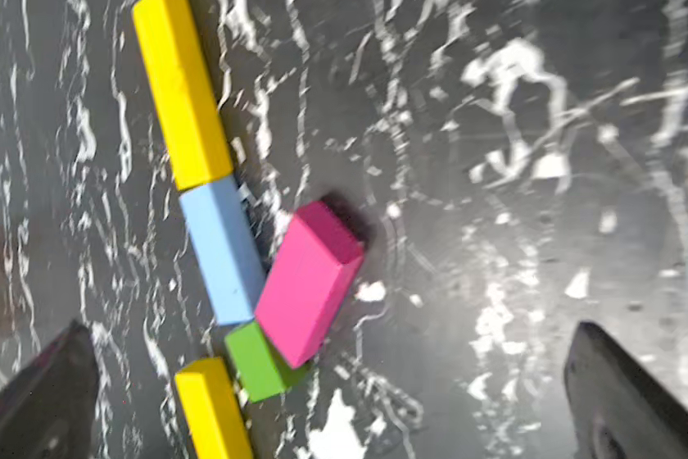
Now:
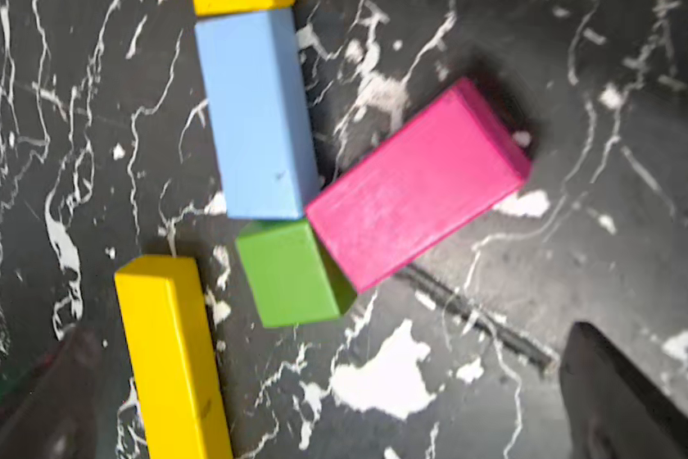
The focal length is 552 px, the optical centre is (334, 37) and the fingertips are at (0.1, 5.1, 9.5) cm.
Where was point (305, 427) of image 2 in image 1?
out of view
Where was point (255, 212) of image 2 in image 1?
[230, 318]
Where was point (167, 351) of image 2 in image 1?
[208, 426]
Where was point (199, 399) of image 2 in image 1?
out of view
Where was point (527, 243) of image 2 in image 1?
[381, 321]
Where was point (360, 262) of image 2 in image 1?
[287, 346]
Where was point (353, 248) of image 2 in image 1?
[278, 337]
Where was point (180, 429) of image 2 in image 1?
out of view
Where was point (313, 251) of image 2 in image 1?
[262, 341]
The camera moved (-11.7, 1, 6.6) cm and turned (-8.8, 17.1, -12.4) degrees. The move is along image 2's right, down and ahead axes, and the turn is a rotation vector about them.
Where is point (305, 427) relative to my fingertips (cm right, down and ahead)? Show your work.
Match in image 1: out of view, so can't triangulate
Depth ≈ 19.3 cm
Right of the camera ≈ -1.0 cm
Down from the camera ≈ 12.7 cm
Offset = (right, down, depth) - fingertips = (-1.0, 12.7, 19.3) - (0.1, 5.1, 9.5) = (-1.1, 7.6, 9.8) cm
Is that point where the fingertips would close? no
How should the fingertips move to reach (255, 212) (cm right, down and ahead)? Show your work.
Match in image 1: (230, 318)
Lens distortion: small
With the camera's turn undone = (230, 318) rotated by (8.8, -17.1, 12.4) degrees = (2, 197)
Parallax in x = 2 - 255 = -253 px
Pixels from centre = 2 - 334 = -332 px
Depth = (focal length × move right - pixels from centre × move ahead) / parallax = (552 × (-11.7) - (-332) × 6.6) / (-253) = (-6458.4 - (-2191.2)) / (-253) = -4267.2 / (-253) = 16.9 cm
Right of the camera ≈ -2.4 cm
Down from the camera ≈ 5.0 cm
Offset = (right, down, depth) - fingertips = (-2.4, 5.0, 16.9) - (0.1, 5.1, 9.5) = (-2.5, -0.1, 7.4) cm
Is that point where the fingertips would close? no
